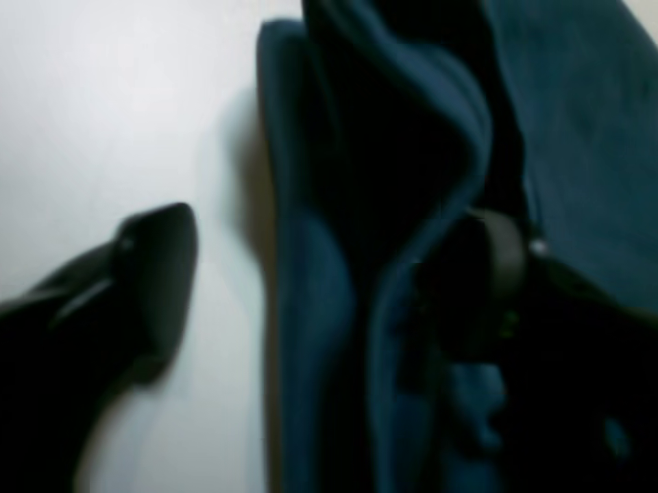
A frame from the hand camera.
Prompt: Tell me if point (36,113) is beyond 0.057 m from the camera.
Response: Yes

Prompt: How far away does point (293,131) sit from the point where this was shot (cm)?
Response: Roughly 11.4 cm.

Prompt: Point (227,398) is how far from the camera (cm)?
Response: The depth is 11.2 cm.

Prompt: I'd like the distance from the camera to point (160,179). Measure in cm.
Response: 11.0 cm.

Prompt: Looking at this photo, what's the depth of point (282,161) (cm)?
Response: About 11.4 cm.

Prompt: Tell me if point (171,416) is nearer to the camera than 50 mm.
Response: No

